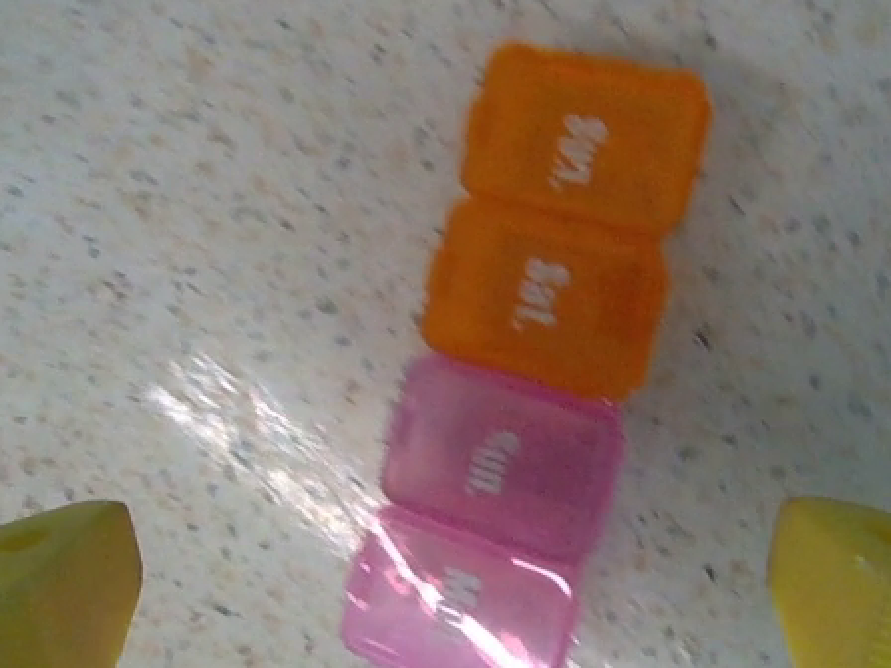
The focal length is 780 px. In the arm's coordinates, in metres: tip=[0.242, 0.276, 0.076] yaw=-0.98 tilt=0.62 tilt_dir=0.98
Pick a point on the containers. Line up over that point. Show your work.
Containers: pixel (528, 388)
Going straight down, the gripper lands at: (517, 476)
Offset right in the image ≈ 0.003 m
Offset up in the image ≈ 0.015 m
Image right, in the arm's axes = (cos(yaw), sin(yaw)) = (cos(-0.98), sin(-0.98)) = (0.557, -0.830)
Image up, in the arm's axes = (-sin(yaw), cos(yaw)) = (0.830, 0.557)
Move = offset right * image right + offset up * image up = 0.003 * (0.557, -0.830) + 0.015 * (0.830, 0.557) = (0.014, 0.006) m
Goal = tip + move = (0.242, 0.276) + (0.014, 0.006) = (0.256, 0.282) m
Distance to move = sqrt(0.014^2 + 0.006^2) = 0.015 m
Lined up already (within 0.02 m)? 0.015 < 0.02, so yes
